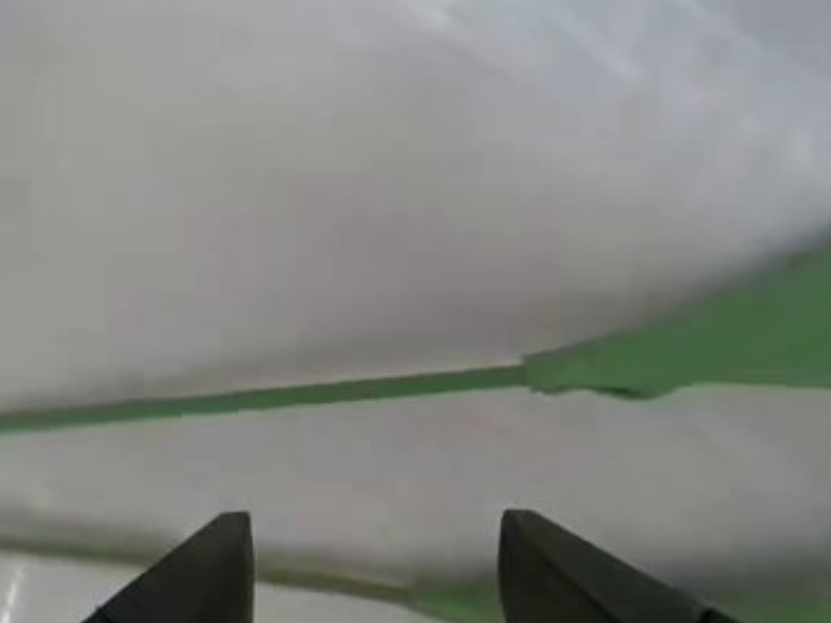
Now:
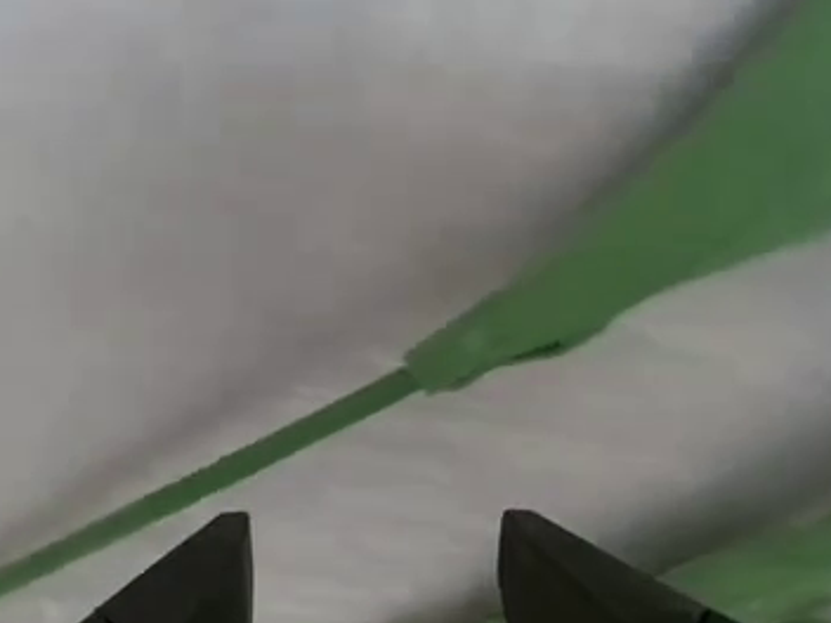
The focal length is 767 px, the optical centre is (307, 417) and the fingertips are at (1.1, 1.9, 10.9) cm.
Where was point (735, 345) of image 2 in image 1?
[753, 454]
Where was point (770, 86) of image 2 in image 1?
out of view
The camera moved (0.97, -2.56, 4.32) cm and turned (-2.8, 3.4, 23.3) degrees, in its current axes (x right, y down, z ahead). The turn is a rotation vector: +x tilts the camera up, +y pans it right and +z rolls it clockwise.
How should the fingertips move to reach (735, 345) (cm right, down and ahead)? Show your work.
In image 1: (753, 454)
Lens distortion: small
Corrected for the turn = (753, 454) rotated by (2.8, -3.4, -23.3) degrees = (669, 251)
Shift in y = 251 − 345 = -94 px
Pixels from centre = 251 − 417 = -166 px
Depth = (focal length × move down − pixels from centre × move ahead) ÷ shift = (767 × (-2.56) − (-166) × 4.32) ÷ (-94) = (-1963.52 − (-717.12)) ÷ (-94) = -1246.4 ÷ (-94) = 13.3 cm
Right of the camera = (x − centre x) × depth ÷ focal length = (735 − 307) × 13.3 ÷ 767 = 7.4 cm
Down from the camera = (y − centre y) × depth ÷ focal length = (345 − 417) × 13.3 ÷ 767 = -1.2 cm
Offset = (right, down, depth) − fingertips = (7.4, -1.2, 13.3) − (1.1, 1.9, 10.9) = (6.3, -3.1, 2.4) cm
Between the fingers? no
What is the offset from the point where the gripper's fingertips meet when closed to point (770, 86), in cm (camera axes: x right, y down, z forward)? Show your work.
In image 1: out of view, so can't triangulate
Depth by eye ≈ 10.5 cm
Right of the camera = (x − centre x) × depth ÷ focal length = (770 − 307) × 10.5 ÷ 767 = 6.3 cm
Down from the camera = (y − centre y) × depth ÷ focal length = (86 − 417) × 10.5 ÷ 767 = -4.5 cm
Offset = (right, down, depth) − fingertips = (6.3, -4.5, 10.5) − (1.1, 1.9, 10.9) = (5.2, -6.4, -0.4) cm
Between the fingers? no
